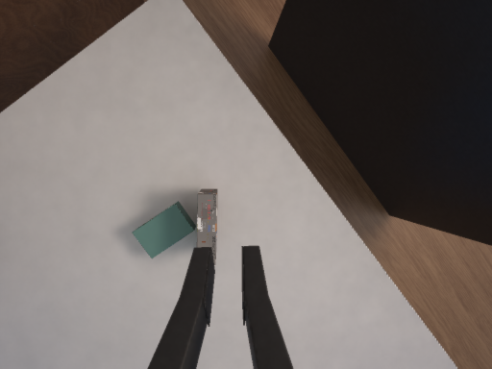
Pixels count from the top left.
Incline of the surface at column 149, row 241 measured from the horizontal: 0°
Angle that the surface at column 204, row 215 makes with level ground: 0°
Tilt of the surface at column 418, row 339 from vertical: 90°
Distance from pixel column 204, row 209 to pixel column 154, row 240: 10 cm
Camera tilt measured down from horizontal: 82°
